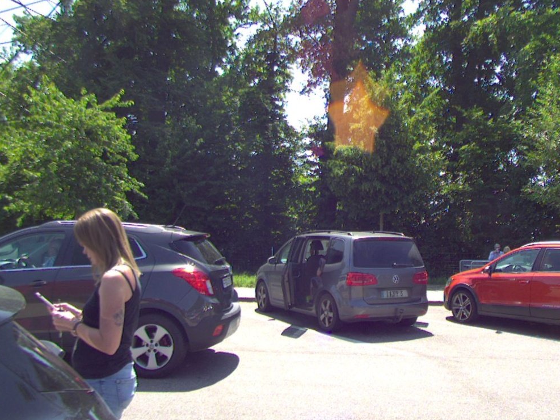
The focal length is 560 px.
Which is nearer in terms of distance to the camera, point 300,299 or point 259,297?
point 300,299

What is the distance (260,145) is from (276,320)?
2195cm

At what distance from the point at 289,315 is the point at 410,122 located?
31.1 feet

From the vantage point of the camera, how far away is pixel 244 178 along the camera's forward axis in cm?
2791

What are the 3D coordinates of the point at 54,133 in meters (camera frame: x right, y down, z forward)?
(-6.82, -2.23, 17.78)

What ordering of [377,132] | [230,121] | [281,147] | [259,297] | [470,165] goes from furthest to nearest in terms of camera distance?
1. [281,147]
2. [230,121]
3. [470,165]
4. [377,132]
5. [259,297]

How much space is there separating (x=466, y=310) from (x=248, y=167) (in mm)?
19303

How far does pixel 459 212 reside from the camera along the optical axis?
24.5 m

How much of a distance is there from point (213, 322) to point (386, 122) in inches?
547

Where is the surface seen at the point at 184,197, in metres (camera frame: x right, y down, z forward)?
(-4.35, -0.53, 26.37)

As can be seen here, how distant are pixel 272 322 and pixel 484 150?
742 inches

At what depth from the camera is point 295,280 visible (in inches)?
374

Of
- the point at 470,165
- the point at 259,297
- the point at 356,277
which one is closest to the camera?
the point at 356,277

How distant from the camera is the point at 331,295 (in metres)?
9.06

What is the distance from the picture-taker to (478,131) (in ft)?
83.6

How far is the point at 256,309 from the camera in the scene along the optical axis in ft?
38.4

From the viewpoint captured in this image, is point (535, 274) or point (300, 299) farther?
point (300, 299)

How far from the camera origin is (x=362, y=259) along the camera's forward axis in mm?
9277

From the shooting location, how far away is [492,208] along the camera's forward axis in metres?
24.2

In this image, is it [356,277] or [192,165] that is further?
[192,165]

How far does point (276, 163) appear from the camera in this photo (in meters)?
27.3

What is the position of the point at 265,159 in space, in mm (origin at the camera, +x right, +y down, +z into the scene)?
(-722, -2444, 28768)

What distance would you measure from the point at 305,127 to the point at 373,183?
14478 millimetres
